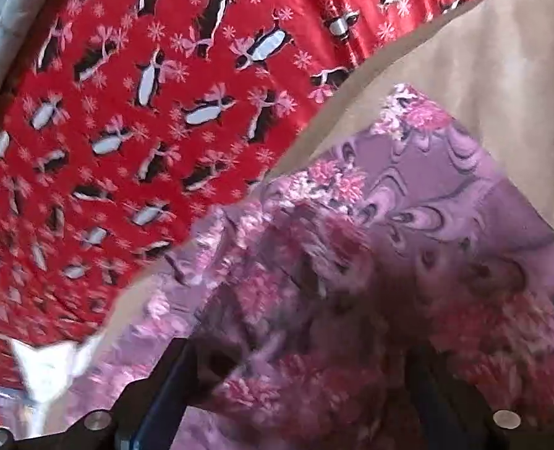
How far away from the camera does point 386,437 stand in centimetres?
12.5

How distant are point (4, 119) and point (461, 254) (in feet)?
1.43

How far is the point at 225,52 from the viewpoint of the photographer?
0.31 meters

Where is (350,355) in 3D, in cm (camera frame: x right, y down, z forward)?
(3.1, 5.6, 15.4)

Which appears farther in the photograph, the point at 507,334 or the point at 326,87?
the point at 326,87

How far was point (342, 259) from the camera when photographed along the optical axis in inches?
7.21

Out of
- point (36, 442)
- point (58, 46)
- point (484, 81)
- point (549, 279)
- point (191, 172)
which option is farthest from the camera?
point (191, 172)

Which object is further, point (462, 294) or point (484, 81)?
point (484, 81)

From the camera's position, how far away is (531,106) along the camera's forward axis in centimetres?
15.6

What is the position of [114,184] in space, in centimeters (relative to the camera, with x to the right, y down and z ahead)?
(-17.9, -4.6, 39.2)

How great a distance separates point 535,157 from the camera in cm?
14.4

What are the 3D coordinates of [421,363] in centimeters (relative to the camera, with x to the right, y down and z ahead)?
(3.9, 3.7, 9.3)

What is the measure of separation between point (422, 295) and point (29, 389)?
0.82m

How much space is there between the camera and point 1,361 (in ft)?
2.09

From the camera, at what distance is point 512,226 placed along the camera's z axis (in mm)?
125

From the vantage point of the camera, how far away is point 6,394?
0.66m

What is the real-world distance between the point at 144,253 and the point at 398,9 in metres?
0.40

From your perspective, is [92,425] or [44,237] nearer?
[92,425]

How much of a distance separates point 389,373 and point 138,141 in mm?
323

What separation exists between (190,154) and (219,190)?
0.05 m

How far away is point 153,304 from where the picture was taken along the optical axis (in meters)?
0.31

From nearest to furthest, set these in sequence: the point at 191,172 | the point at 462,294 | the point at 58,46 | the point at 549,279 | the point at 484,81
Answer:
1. the point at 549,279
2. the point at 462,294
3. the point at 484,81
4. the point at 58,46
5. the point at 191,172

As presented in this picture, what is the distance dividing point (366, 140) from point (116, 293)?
17.16 inches
